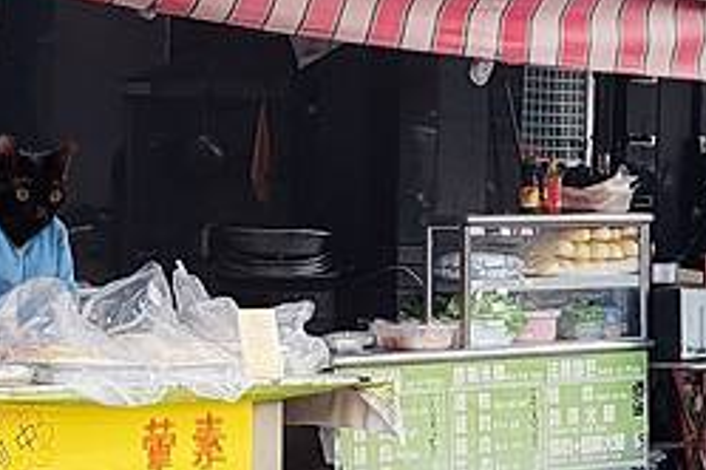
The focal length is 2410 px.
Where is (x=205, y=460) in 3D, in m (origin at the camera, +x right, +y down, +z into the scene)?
(-0.53, 0.81, 8.67)

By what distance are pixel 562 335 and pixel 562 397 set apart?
1.16 feet

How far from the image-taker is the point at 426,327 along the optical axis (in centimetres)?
991

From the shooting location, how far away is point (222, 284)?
11315 millimetres

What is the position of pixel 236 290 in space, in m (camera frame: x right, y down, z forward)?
(-0.54, 0.26, 11.25)

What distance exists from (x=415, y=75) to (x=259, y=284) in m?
1.33

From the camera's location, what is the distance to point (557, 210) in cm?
1111

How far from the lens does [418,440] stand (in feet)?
32.0

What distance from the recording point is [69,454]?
27.0ft

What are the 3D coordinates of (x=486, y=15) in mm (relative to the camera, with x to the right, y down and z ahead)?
(497, -820, 9123)

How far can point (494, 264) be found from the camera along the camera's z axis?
10199mm

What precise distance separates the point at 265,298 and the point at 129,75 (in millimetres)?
2844

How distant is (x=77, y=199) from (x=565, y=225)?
164 inches

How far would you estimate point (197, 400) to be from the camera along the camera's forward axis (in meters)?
8.60

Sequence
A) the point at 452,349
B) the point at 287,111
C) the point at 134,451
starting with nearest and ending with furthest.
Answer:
1. the point at 134,451
2. the point at 452,349
3. the point at 287,111

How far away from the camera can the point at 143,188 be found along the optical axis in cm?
1330

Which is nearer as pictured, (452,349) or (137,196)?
(452,349)

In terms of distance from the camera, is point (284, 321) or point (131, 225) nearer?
point (284, 321)

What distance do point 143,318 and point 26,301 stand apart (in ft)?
1.55

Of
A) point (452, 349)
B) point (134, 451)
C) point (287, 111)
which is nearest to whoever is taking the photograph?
point (134, 451)

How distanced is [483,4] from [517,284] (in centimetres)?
164

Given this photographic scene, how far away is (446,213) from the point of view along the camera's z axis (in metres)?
11.6

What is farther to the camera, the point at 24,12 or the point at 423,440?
the point at 24,12
